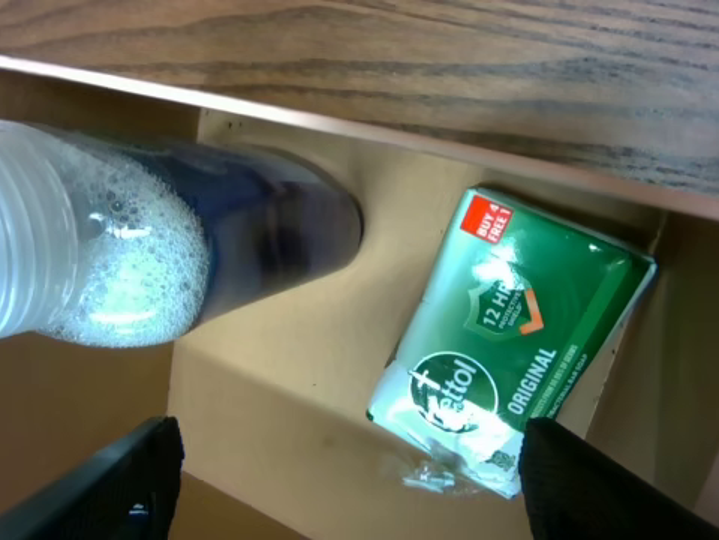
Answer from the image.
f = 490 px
Which is the far one, the spot at pixel (x=282, y=182) or the spot at pixel (x=89, y=405)?
The spot at pixel (x=89, y=405).
Camera distance of the spot at pixel (x=199, y=161)?
4.6 inches.
From the camera's point of view, is the spot at pixel (x=300, y=357) more than 3 inches away? True or false?
True.
how much deeper in the frame is the spot at pixel (x=366, y=498) than the spot at pixel (x=514, y=495)
1.9 inches.
In this picture, how far from the camera is the spot at pixel (x=583, y=329)?
5.6 inches.
The spot at pixel (x=583, y=329) and the spot at pixel (x=282, y=182): distance?
3.8 inches.
Tell me how far it is between the spot at pixel (x=199, y=161) and the spot at pixel (x=366, y=498).
6.4 inches.
Length of the straight line joining the spot at pixel (x=300, y=357) and the spot at pixel (x=514, y=495)?
3.9 inches.
